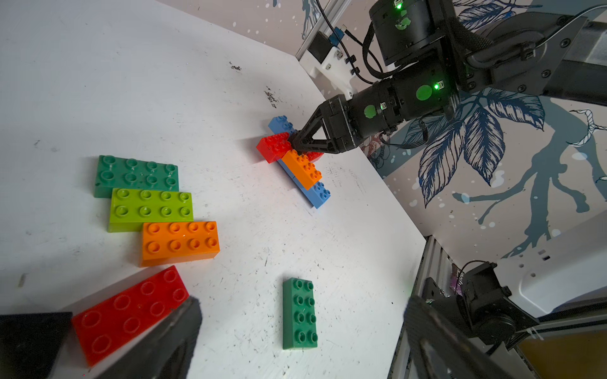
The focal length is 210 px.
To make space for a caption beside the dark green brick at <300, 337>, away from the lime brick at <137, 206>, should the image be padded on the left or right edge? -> Right
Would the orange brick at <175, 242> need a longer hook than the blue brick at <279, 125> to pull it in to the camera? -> No
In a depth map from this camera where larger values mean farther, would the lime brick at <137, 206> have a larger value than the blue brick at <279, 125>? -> No
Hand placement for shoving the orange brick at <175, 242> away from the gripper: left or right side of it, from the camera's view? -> Right
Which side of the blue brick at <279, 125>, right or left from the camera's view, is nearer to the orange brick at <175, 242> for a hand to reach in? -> Left
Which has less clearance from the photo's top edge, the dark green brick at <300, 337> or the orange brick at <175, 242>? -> The orange brick
